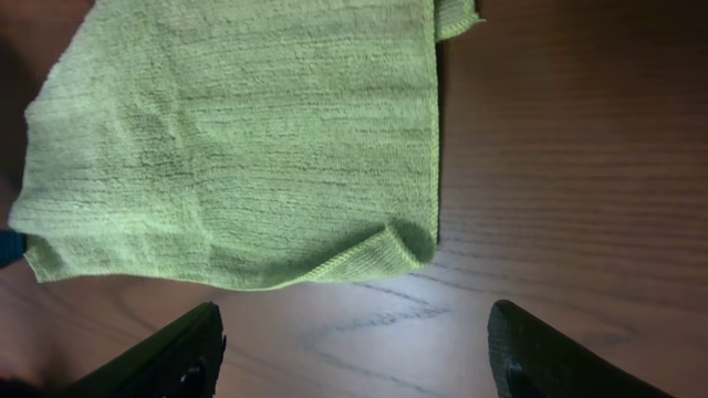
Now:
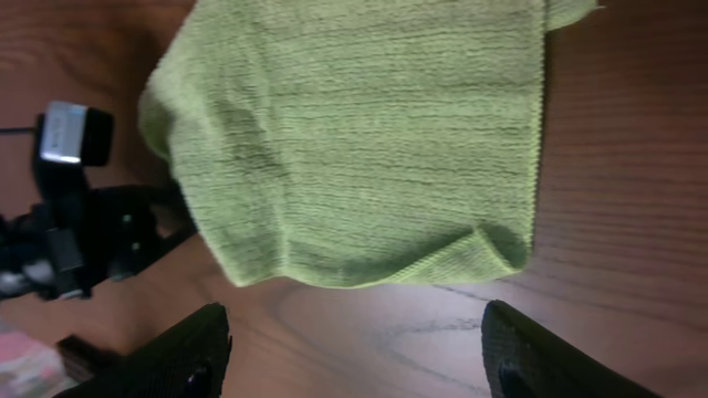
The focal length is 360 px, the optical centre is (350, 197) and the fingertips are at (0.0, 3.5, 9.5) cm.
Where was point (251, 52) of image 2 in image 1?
[157, 54]
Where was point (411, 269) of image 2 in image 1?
[327, 266]
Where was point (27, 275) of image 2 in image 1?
out of view
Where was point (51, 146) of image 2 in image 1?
out of view
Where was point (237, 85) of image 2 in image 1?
[143, 89]
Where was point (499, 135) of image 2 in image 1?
[403, 136]
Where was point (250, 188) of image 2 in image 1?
[160, 196]
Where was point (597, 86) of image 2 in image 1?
[484, 92]
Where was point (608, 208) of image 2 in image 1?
[500, 203]
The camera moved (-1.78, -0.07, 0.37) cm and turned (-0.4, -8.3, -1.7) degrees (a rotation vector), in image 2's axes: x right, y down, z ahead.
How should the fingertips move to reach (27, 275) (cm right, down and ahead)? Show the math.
Match in image 1: out of view, so can't triangulate
Depth ≈ 24.4 cm
Right of the camera ≈ -22.2 cm
Down from the camera ≈ 5.4 cm
From the fingertips = (right, down, depth) - fingertips = (-22.2, 5.4, 24.4) - (0.0, 3.5, 9.5) = (-22.2, 1.9, 14.9) cm
Would the fingertips close on that exact spot? no
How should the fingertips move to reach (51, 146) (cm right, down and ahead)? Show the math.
Match in image 1: out of view, so can't triangulate
Depth ≈ 23.8 cm
Right of the camera ≈ -20.1 cm
Down from the camera ≈ -3.4 cm
From the fingertips = (right, down, depth) - fingertips = (-20.1, -3.4, 23.8) - (0.0, 3.5, 9.5) = (-20.1, -6.9, 14.3) cm
Would the fingertips close on that exact spot? no
